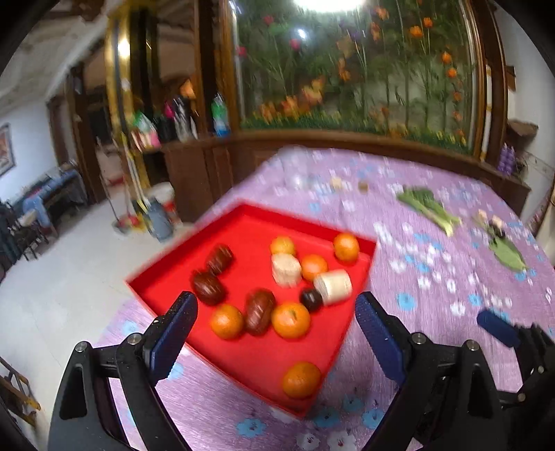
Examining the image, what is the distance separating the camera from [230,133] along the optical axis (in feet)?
4.593

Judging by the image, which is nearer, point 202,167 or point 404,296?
point 404,296

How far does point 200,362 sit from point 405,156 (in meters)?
1.466

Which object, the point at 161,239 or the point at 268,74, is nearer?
the point at 268,74

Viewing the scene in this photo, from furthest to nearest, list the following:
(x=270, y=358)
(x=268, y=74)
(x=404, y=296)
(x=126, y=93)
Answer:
(x=126, y=93) > (x=268, y=74) > (x=404, y=296) > (x=270, y=358)

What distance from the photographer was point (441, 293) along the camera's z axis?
21.5 centimetres

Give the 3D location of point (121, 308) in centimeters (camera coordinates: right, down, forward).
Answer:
(-20.6, 9.9, 21.3)

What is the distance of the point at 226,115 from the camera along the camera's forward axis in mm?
1321

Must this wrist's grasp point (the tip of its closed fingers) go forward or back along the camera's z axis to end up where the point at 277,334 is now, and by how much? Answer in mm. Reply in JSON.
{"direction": "forward", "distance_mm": 68}

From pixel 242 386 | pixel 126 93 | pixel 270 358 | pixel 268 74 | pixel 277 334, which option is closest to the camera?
pixel 242 386

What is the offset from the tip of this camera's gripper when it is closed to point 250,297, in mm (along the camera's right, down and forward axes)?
(-26, 29, 77)

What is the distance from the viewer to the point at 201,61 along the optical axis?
44.05 inches

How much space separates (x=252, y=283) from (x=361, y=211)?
25.7 cm

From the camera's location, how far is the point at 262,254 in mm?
297

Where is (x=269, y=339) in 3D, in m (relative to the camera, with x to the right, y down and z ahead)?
(-0.008, 0.105, 0.194)

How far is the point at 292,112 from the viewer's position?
4.141ft

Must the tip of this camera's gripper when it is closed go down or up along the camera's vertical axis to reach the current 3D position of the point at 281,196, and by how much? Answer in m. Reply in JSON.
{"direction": "up", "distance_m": 0.116}

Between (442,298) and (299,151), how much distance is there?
41.1 cm

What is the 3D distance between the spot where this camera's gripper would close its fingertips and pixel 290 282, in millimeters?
118

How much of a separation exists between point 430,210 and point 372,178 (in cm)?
19.8

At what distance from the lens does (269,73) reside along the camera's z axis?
115.5 cm

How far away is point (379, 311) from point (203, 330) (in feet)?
0.591

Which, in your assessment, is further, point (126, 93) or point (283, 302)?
point (126, 93)

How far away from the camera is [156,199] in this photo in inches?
60.24

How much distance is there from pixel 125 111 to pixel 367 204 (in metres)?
2.167

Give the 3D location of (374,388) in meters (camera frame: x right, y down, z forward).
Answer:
(0.087, 0.138, 0.139)

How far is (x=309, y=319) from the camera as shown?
192mm
